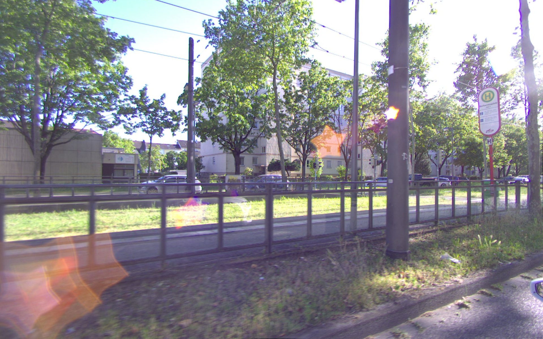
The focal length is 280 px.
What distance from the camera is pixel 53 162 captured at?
3031cm

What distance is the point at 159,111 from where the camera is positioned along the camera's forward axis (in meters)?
27.3

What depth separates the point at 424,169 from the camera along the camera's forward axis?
60.8m

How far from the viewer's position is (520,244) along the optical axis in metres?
5.08

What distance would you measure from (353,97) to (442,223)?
3440 mm

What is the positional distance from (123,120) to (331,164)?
3623cm

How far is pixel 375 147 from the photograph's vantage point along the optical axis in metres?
40.3

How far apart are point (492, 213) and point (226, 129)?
23962mm

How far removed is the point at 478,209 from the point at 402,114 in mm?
4665

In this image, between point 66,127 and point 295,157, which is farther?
point 295,157

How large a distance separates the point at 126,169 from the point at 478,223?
3624 cm

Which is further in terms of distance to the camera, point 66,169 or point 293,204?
point 66,169

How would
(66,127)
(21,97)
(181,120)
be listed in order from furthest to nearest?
(181,120) > (66,127) > (21,97)

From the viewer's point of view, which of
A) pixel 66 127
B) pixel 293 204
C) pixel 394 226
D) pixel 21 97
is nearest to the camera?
pixel 394 226

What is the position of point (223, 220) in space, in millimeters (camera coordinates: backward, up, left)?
(-7769, -1317, 1387)

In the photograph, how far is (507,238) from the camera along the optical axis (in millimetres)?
5325

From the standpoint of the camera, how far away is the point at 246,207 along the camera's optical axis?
10175mm

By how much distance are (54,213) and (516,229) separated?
13.0 m

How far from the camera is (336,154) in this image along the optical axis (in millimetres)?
54291

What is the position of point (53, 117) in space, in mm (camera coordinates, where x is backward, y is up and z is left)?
(-26481, 4949, 20983)

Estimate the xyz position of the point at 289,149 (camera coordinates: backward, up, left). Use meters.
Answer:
(-45.71, 3.55, -2.55)

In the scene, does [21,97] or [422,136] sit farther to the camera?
[422,136]

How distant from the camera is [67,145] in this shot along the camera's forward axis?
101 feet
